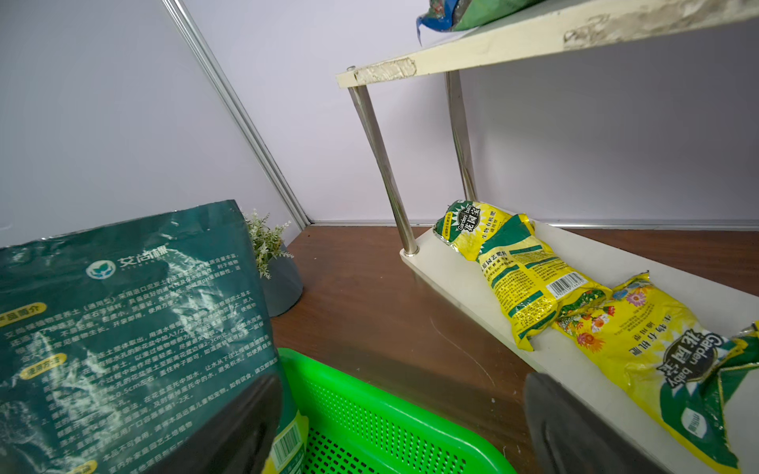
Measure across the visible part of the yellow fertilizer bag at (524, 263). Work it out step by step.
True size ≈ 12.8 cm
Edges: (499, 228), (562, 316)
Size in pixels = sqrt((562 - 499)^2 + (316 - 228)^2) = 108 px
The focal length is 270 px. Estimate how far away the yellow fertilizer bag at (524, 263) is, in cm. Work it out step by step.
Depth = focal length * true size / size in pixels = 270 * 12.8 / 108 = 32.0 cm
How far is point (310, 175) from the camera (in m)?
0.739
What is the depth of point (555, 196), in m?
0.472
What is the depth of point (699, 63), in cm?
30.8
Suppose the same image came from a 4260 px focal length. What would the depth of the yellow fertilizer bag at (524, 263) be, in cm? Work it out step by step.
Depth = focal length * true size / size in pixels = 4260 * 12.8 / 108 = 504.9 cm
